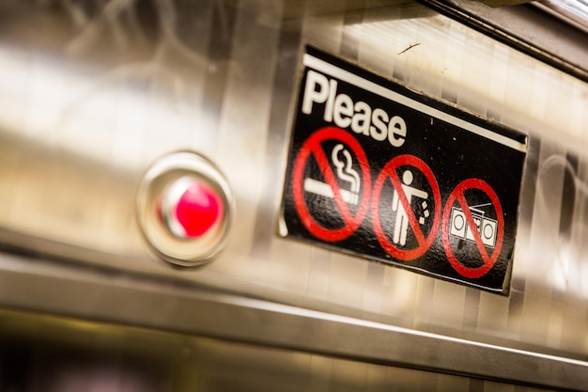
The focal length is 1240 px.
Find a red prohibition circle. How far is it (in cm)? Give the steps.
Position in the image: (332, 182)
Edge pixels: (326, 127), (334, 241)
Size in the image = sqrt((334 - 326)**2 + (241 - 127)**2) = 114 px
Real size ~ 6.3 cm
Distance from the camera = focal length * real size / size in the image = 1240 * 6.3 / 114 = 68.5 cm
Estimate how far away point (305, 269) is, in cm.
67.5
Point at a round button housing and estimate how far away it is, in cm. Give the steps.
Position in the image: (184, 209)
Edge pixels: (180, 152), (189, 265)
Size in the image = sqrt((189 - 180)**2 + (265 - 152)**2) = 113 px
Real size ~ 5.8 cm
Distance from the camera = focal length * real size / size in the image = 1240 * 5.8 / 113 = 63.6 cm
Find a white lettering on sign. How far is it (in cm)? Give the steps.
Position in the image: (351, 111)
Edge pixels: (304, 86), (405, 139)
Size in the image = sqrt((405 - 304)**2 + (139 - 86)**2) = 114 px
Real size ~ 6.4 cm
Distance from the camera = focal length * real size / size in the image = 1240 * 6.4 / 114 = 69.6 cm
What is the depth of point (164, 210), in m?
0.629
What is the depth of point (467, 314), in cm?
74.6
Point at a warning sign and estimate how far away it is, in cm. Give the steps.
Position in the image: (400, 177)
Edge pixels: (295, 115), (513, 243)
Size in the image = sqrt((513 - 295)**2 + (243 - 115)**2) = 253 px
Real size ~ 14.7 cm
Distance from the camera = focal length * real size / size in the image = 1240 * 14.7 / 253 = 72.0 cm
